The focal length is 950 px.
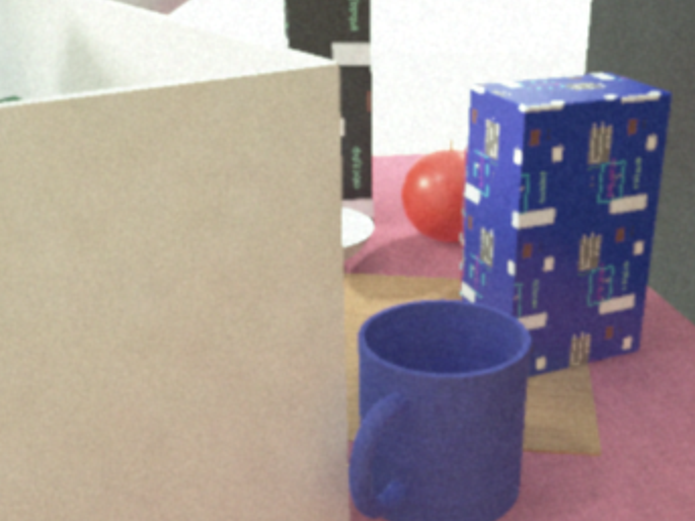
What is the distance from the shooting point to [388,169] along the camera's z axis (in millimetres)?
1002

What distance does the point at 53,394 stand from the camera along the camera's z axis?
0.331 m

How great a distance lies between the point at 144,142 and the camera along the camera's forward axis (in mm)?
324

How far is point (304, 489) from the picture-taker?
0.416 meters

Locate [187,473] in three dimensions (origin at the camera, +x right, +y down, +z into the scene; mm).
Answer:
(-61, 83, 375)

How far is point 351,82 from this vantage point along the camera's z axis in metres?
0.794

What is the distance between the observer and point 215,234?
1.151 feet

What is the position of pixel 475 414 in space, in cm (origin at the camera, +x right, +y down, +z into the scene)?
(5.7, 6.9, 42.1)

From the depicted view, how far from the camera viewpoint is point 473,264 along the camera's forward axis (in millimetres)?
596

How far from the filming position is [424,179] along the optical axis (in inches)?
30.34

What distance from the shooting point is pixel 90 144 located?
0.314 metres
